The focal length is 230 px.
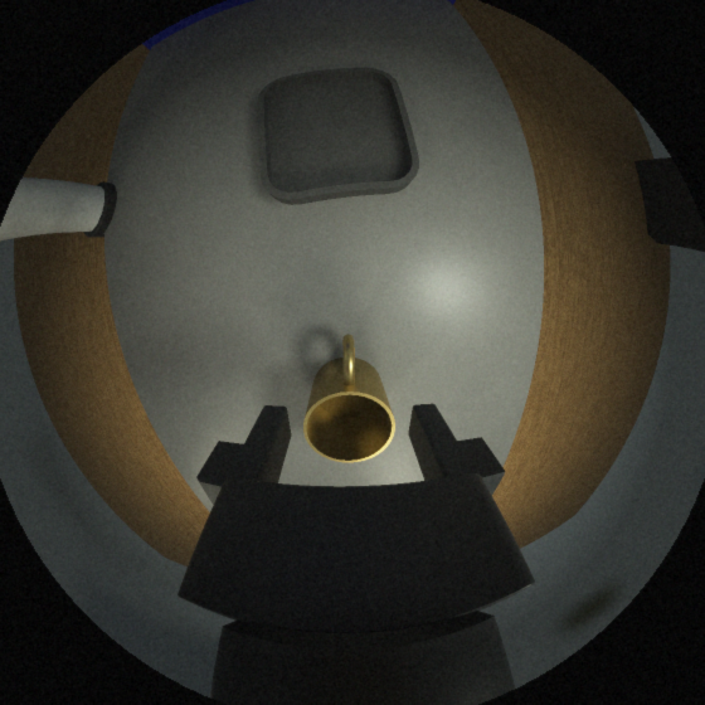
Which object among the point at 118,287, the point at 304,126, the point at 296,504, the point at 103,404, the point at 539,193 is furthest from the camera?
the point at 103,404

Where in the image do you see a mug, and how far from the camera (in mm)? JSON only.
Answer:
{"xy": [348, 416], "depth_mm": 277}

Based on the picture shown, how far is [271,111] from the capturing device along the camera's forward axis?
0.148m

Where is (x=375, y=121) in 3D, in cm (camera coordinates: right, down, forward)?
(2.5, -24.9, 16.1)

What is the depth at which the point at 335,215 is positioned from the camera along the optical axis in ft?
0.668

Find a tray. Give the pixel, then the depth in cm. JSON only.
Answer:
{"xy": [334, 136], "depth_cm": 16.8}

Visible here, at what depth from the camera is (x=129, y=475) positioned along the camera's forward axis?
1298 millimetres

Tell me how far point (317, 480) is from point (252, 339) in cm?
23.6

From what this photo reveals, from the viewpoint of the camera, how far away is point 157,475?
1251 millimetres

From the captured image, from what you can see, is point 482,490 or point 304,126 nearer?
point 482,490

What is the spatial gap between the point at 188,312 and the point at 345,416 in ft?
0.759

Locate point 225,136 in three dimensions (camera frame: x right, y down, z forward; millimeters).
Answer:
(-147, -250, 157)

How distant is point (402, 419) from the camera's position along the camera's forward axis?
0.288m

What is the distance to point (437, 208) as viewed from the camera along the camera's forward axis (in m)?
0.202

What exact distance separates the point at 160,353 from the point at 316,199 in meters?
0.277

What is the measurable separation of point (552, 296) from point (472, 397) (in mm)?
1143

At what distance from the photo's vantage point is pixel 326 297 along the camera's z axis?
9.14 inches

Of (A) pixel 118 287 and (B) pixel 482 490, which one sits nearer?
(B) pixel 482 490

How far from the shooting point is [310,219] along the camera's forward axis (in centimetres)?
20.4
